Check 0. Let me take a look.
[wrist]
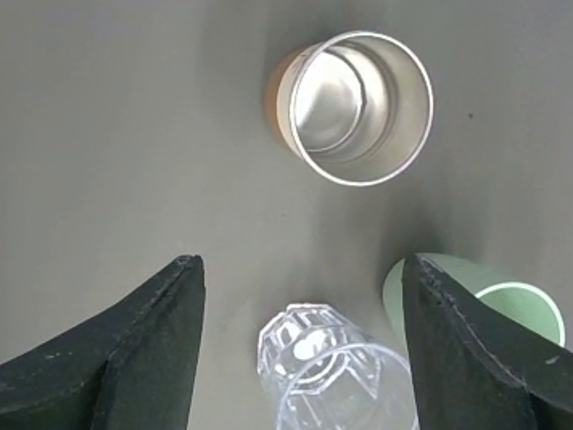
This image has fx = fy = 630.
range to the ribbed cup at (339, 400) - 43 centimeters
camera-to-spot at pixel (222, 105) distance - 38 centimeters
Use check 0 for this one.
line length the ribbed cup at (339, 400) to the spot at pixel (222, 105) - 21 centimeters
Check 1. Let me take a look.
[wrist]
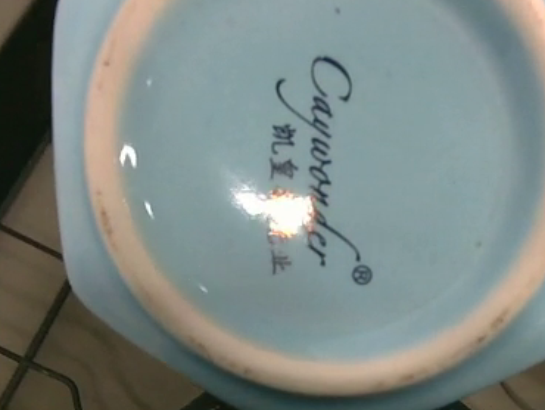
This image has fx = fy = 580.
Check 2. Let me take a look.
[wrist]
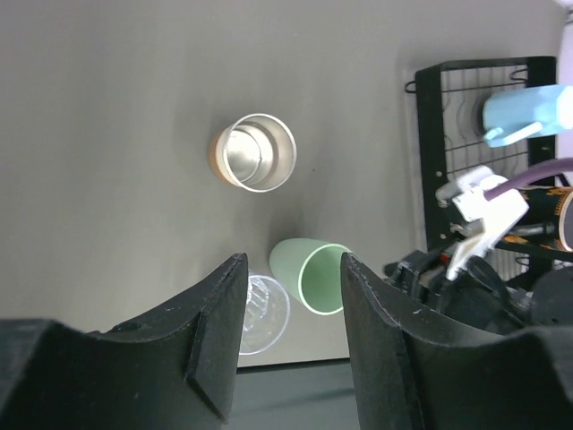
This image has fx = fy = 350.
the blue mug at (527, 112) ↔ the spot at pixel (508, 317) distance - 40 centimeters
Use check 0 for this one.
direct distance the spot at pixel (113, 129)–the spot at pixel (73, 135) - 2 centimeters
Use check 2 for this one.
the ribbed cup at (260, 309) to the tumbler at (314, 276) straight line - 8 centimeters
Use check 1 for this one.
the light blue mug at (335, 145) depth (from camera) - 7 centimeters
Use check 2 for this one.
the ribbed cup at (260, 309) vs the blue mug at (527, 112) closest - the ribbed cup
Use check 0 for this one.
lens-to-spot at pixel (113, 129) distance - 36 centimeters
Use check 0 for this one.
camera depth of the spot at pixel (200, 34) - 36 centimeters
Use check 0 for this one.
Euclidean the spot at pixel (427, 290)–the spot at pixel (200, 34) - 28 centimeters
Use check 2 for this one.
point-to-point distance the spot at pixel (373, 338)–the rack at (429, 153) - 48 centimeters
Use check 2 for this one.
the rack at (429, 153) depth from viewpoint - 51 centimeters
